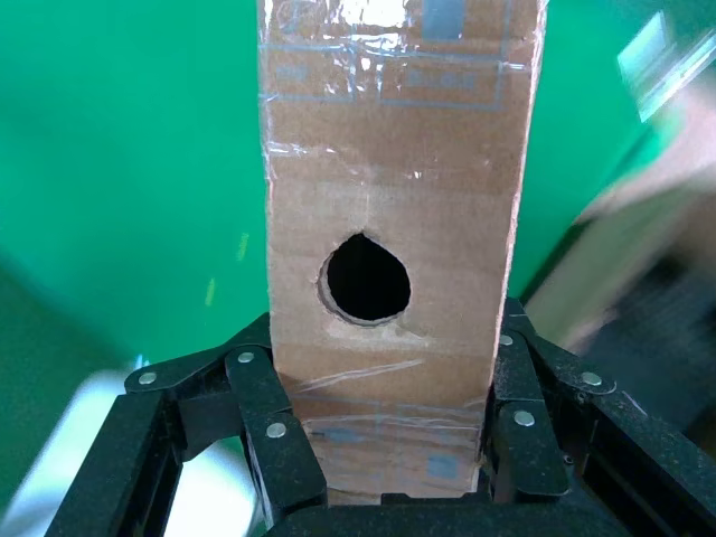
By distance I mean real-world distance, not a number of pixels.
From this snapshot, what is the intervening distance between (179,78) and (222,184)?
118 millimetres

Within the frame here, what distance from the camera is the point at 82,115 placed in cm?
55.2

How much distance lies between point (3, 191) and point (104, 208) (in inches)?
5.28

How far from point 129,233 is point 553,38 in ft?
1.595

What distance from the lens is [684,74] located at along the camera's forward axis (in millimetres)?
435

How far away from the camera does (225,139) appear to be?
20.36 inches

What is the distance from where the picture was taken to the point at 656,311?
42.2cm

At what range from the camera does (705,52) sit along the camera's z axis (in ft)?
1.408

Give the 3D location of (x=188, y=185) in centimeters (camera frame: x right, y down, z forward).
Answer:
(-18.2, -9.0, 53.4)

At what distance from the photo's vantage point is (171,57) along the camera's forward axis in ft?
1.706

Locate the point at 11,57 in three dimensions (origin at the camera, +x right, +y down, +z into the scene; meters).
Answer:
(-0.388, -0.236, 0.561)

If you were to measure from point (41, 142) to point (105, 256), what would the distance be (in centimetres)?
14.8

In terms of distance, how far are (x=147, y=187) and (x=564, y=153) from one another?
1.437 feet

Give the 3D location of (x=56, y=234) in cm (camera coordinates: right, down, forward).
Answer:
(-35.0, -3.9, 57.8)

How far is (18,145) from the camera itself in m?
0.574

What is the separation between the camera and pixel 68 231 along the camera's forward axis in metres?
0.574

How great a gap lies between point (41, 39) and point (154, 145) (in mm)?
177

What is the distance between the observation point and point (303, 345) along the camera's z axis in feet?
0.345
